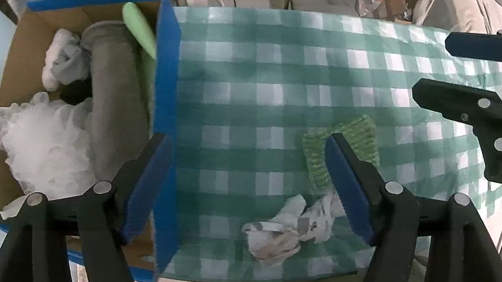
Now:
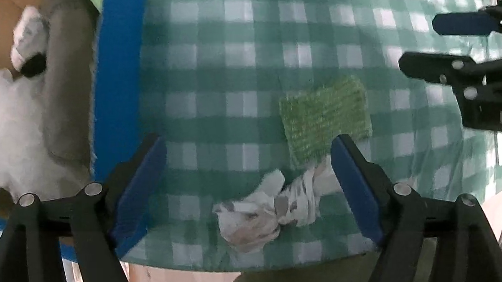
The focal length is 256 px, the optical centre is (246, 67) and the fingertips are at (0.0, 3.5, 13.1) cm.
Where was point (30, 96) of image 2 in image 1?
[74, 123]
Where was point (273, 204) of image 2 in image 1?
[296, 224]
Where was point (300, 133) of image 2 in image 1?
[320, 164]
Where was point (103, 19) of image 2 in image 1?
[157, 61]
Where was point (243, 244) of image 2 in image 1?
[269, 258]
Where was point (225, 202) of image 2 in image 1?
[254, 222]
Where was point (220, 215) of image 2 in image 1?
[249, 233]
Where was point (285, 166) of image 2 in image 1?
[306, 192]
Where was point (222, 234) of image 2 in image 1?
[250, 250]
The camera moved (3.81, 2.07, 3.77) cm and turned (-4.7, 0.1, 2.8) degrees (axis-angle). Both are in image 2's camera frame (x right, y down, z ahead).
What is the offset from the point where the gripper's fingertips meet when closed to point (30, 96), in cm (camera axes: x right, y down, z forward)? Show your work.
In image 1: (74, 123)
Lens distortion: too large to triangulate
Estimated depth ≈ 18.9 cm
Right of the camera ≈ -21.9 cm
Down from the camera ≈ 2.9 cm
From the fingertips = (right, down, depth) − fingertips = (-21.9, 2.9, 18.9) − (0.0, 3.5, 13.1) = (-21.9, -0.6, 5.8) cm
If I closed now, would that point be between the fingertips? no
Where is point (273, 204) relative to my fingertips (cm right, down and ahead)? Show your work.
In image 1: (296, 224)
Lens distortion: too large to triangulate
Estimated depth ≈ 22.0 cm
Right of the camera ≈ 2.5 cm
Down from the camera ≈ 13.2 cm
From the fingertips = (right, down, depth) − fingertips = (2.5, 13.2, 22.0) − (0.0, 3.5, 13.1) = (2.5, 9.7, 8.9) cm
If I closed now, would that point be between the fingertips? no
